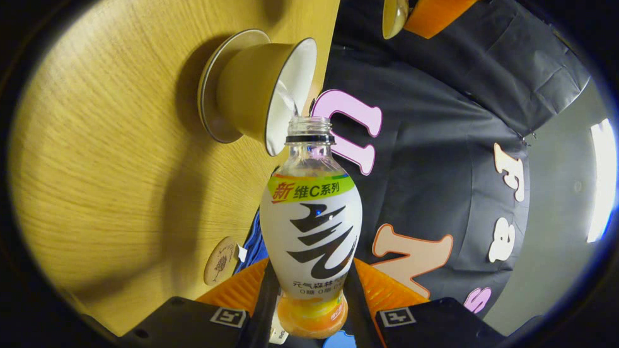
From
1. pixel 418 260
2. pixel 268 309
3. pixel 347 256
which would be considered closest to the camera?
pixel 268 309

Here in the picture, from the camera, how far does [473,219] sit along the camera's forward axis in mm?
627

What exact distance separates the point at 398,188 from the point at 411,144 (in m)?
0.187

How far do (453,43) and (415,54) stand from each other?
257 mm

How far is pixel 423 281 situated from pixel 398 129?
66.1 cm

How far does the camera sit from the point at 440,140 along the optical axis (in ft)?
2.053

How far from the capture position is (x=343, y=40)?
2.141ft

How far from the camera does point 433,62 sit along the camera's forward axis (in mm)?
591

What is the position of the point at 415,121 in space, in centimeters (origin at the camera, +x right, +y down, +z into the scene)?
(38.0, -21.2, 63.5)

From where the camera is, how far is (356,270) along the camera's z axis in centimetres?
11.4

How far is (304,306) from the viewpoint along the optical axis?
10.8cm

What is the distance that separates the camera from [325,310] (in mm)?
108

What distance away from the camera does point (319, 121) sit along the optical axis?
10.5 cm

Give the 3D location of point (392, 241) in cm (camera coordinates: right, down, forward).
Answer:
(29.4, 27.4, 64.3)

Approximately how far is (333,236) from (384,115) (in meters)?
0.668

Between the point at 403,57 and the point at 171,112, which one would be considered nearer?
the point at 171,112

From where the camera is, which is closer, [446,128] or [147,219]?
[147,219]

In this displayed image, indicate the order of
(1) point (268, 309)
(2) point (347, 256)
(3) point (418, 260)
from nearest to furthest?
(1) point (268, 309)
(2) point (347, 256)
(3) point (418, 260)

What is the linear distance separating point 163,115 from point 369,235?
2.422ft

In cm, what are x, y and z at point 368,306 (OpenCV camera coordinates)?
(2.8, 7.3, 7.5)

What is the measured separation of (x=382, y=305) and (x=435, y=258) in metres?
0.746

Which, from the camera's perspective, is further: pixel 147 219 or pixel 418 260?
pixel 418 260

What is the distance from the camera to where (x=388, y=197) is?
67.3 centimetres
